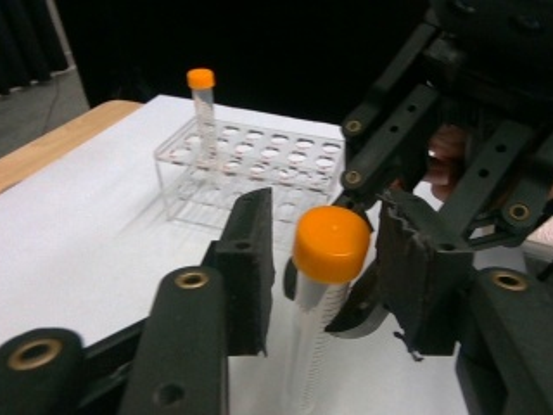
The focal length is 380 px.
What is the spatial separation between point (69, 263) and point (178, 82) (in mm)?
1115

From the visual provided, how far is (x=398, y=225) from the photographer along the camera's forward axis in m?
0.085

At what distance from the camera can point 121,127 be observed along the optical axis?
0.508 metres

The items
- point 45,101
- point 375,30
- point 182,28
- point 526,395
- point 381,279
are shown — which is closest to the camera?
point 526,395

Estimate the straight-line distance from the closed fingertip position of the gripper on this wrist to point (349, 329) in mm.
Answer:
32

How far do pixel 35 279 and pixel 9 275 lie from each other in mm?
23

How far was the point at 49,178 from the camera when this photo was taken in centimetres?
41.4

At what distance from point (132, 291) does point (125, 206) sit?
4.41 inches

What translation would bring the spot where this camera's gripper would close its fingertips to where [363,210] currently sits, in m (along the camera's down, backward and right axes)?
(-0.007, -0.025, 0.018)

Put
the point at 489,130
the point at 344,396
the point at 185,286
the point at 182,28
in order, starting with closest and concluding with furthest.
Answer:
the point at 185,286 → the point at 489,130 → the point at 344,396 → the point at 182,28

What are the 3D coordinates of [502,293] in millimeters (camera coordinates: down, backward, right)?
(15, -62, 39)

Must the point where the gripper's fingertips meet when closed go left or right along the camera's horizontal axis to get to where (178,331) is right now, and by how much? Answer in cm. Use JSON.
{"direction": "left", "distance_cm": 3.0}

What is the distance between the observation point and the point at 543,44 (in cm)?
11.4

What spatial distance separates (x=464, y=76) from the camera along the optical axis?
13.3cm

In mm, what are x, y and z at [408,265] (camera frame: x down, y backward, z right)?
(12, -79, 28)

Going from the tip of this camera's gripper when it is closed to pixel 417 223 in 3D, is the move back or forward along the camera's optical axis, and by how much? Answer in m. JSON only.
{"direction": "back", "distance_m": 0.034}

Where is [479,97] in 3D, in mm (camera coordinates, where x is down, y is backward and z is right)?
(-40, -132, 73)

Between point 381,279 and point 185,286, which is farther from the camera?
point 381,279

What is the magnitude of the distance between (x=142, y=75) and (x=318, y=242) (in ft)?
4.919

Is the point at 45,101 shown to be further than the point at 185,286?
Yes

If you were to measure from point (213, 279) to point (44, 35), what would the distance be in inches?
106.41

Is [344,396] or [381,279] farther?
[344,396]

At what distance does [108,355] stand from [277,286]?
235 millimetres

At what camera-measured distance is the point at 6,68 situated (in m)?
2.093

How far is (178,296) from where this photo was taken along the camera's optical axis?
6.7cm

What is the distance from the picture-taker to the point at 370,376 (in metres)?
0.239

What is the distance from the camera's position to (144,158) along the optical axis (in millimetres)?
449
